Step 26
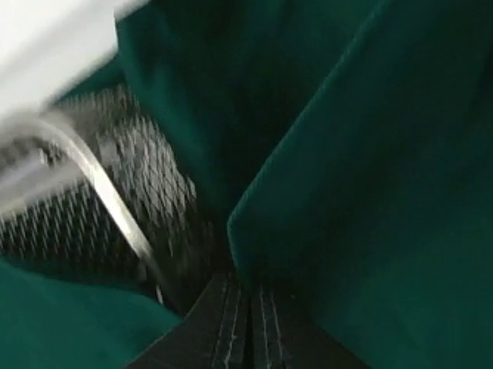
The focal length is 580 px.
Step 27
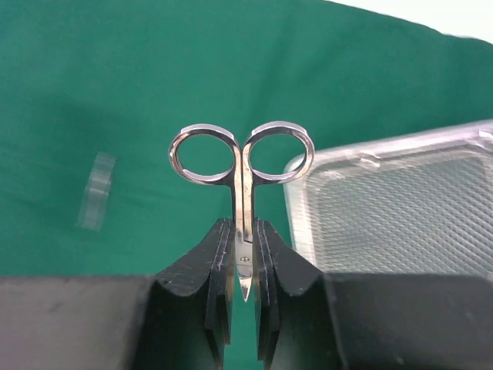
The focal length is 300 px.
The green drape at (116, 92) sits 39.0 centimeters from the camera.
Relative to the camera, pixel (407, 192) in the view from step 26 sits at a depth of 18.1 centimeters.
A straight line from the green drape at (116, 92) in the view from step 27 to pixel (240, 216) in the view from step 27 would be 33.5 centimeters long.
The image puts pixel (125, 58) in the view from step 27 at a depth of 38.8 centimeters.
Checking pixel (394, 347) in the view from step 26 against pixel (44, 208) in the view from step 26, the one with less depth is pixel (394, 347) in the view from step 26.
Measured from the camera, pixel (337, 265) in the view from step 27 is 35.5 centimeters away.
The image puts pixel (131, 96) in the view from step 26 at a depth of 21.1 centimeters.
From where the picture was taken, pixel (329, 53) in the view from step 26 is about 19.2 centimeters away.
